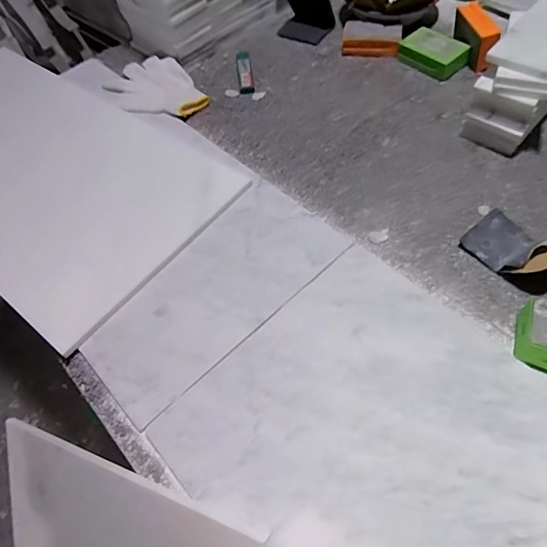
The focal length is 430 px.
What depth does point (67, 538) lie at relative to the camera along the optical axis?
493mm

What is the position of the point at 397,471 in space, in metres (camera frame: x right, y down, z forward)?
(0.106, 0.169, 0.371)

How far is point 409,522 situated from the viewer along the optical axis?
34.9 cm

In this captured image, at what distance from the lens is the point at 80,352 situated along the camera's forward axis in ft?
1.52

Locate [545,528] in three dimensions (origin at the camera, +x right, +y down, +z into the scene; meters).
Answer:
(0.215, 0.202, 0.343)

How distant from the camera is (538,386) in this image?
16.11 inches

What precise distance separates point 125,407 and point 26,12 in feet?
5.82

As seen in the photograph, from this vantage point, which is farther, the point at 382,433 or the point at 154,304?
the point at 154,304

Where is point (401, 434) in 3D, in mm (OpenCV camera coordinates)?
(115, 144, 386)

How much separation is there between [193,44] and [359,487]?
75.7 centimetres

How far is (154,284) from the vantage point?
1.640ft

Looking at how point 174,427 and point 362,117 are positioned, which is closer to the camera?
point 174,427

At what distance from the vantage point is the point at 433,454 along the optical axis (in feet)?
1.23

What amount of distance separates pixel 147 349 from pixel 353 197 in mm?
320

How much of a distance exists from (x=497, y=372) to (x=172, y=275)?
1.174 ft

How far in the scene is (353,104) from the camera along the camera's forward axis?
684mm

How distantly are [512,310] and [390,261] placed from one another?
138mm

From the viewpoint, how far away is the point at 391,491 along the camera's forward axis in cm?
36.3

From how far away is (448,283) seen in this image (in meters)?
0.48

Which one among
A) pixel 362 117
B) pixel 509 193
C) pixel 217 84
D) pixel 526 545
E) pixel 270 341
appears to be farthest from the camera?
pixel 217 84

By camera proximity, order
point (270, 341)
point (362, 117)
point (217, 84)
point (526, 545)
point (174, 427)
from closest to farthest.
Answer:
point (526, 545), point (174, 427), point (270, 341), point (362, 117), point (217, 84)

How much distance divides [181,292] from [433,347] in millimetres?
275
